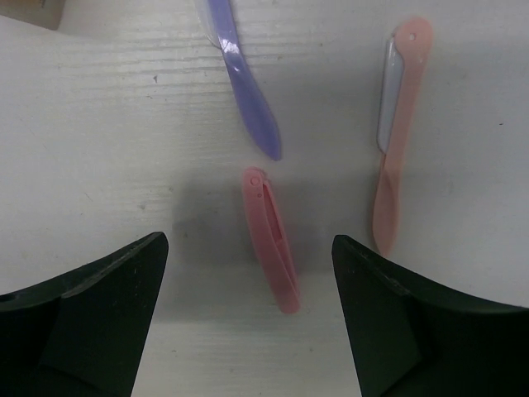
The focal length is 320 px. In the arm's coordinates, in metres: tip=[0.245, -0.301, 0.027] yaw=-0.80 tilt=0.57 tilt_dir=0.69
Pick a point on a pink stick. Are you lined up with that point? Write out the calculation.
Pink stick: at (272, 245)
Going straight down, the gripper lands at: (249, 231)
Error right in the image ≈ 0.011 m
Error up in the image ≈ -0.007 m
Image right, in the arm's axes = (cos(yaw), sin(yaw)) = (cos(-0.80), sin(-0.80)) = (0.697, -0.717)
Image up, in the arm's axes = (-sin(yaw), cos(yaw)) = (0.717, 0.697)
Move = error right × image right + error up × image up = 0.011 × (0.697, -0.717) + (-0.007) × (0.717, 0.697) = (0.003, -0.013) m
Target = tip + move = (0.245, -0.301) + (0.003, -0.013) = (0.248, -0.314) m
Distance to move = √(0.003² + (-0.013)²) = 0.013 m
Lined up (within 0.02 m)? 0.013 < 0.02, so yes
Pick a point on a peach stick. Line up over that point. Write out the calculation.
Peach stick: at (397, 141)
Going straight down, the gripper lands at: (249, 231)
Error right in the image ≈ 0.067 m
Error up in the image ≈ 0.044 m
Image right, in the arm's axes = (cos(yaw), sin(yaw)) = (cos(-0.80), sin(-0.80)) = (0.697, -0.717)
Image up, in the arm's axes = (-sin(yaw), cos(yaw)) = (0.717, 0.697)
Move = error right × image right + error up × image up = 0.067 × (0.697, -0.717) + 0.044 × (0.717, 0.697) = (0.078, -0.017) m
Target = tip + move = (0.245, -0.301) + (0.078, -0.017) = (0.323, -0.318) m
Distance to move = √(0.078² + (-0.017)²) = 0.080 m
Lined up already (within 0.02 m)? 0.080 ≥ 0.02, so no
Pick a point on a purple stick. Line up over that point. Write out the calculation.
Purple stick: at (247, 90)
Going straight down, the gripper lands at: (249, 231)
Error right in the image ≈ 0.000 m
Error up in the image ≈ 0.065 m
Image right, in the arm's axes = (cos(yaw), sin(yaw)) = (cos(-0.80), sin(-0.80)) = (0.697, -0.717)
Image up, in the arm's axes = (-sin(yaw), cos(yaw)) = (0.717, 0.697)
Move = error right × image right + error up × image up = 0.000 × (0.697, -0.717) + 0.065 × (0.717, 0.697) = (0.047, 0.045) m
Target = tip + move = (0.245, -0.301) + (0.047, 0.045) = (0.292, -0.256) m
Distance to move = √(0.047² + 0.045²) = 0.065 m
Lined up already (within 0.02 m)? 0.065 ≥ 0.02, so no
